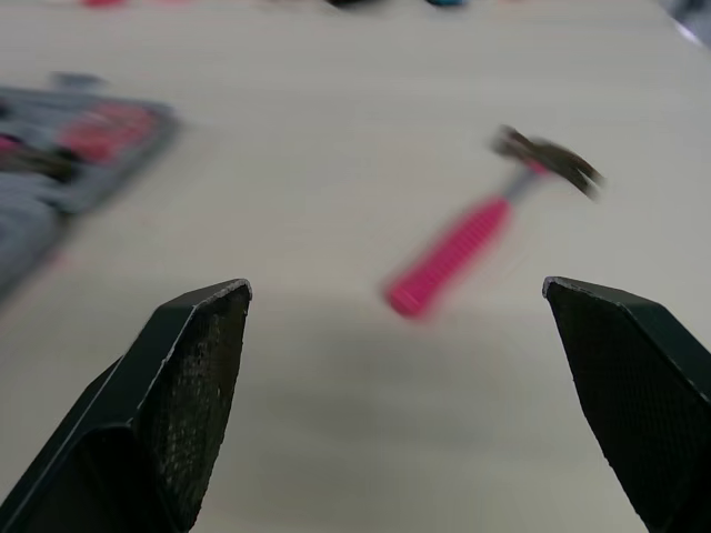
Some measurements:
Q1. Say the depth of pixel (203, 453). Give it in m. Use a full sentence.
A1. The estimated depth of pixel (203, 453) from the camera is 0.072 m.

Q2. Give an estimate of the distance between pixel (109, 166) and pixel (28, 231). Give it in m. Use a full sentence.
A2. Between pixel (109, 166) and pixel (28, 231), the distance is 0.067 m.

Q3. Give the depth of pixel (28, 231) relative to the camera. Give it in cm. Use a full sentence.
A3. The z-distance from the camera to pixel (28, 231) is 22.4 cm.

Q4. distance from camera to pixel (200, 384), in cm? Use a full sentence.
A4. Along the camera's viewing axis, pixel (200, 384) is 7.2 cm out.

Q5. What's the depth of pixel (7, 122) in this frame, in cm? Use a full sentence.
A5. From the viewpoint of this photo, pixel (7, 122) is 32.7 cm away.

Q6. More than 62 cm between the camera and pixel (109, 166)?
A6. no

